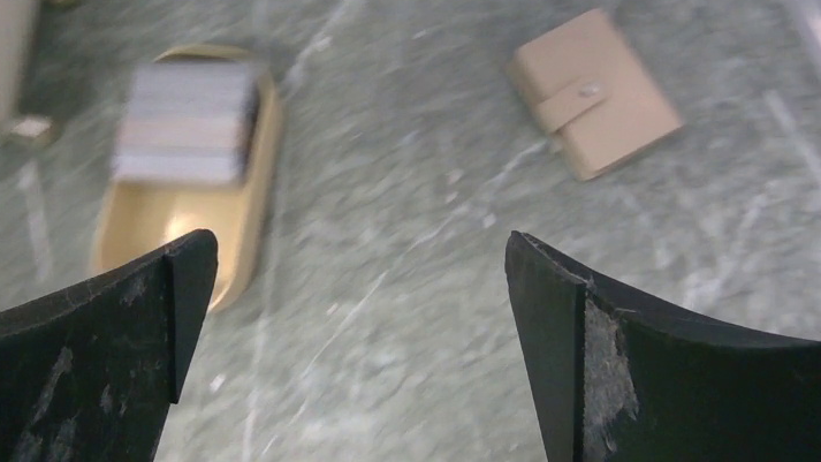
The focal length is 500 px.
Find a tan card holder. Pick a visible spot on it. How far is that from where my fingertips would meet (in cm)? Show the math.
Where the fingertips would meet: pixel (359, 246), depth ≈ 14.9 cm
Tan card holder: pixel (591, 93), depth ≈ 34.9 cm
Ahead = object depth - fingertip depth = 34.9 - 14.9 = 20.0 cm
Right of the fingertips ≈ 15.5 cm
Down from the fingertips ≈ -8.1 cm
Total distance = √(ahead² + right² + down²) = √(20.0² + 15.5² + (-8.1)²) = 26.6 cm
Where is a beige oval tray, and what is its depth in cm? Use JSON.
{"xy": [151, 211], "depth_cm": 37.4}
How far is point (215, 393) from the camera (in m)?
0.36
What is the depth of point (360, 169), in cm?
37.6
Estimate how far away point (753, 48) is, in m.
0.36
